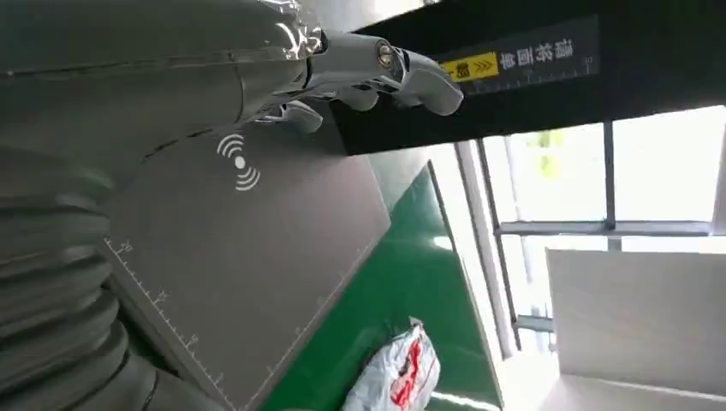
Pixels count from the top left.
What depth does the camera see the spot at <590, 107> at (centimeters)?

roughly 33 centimeters

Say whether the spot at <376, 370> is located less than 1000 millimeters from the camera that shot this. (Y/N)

Y

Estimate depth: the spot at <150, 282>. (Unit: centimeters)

roughly 28 centimeters

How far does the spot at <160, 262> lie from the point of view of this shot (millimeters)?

roughly 287 millimeters

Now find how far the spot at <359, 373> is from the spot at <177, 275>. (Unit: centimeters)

roughly 34 centimeters

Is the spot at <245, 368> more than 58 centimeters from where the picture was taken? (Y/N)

N

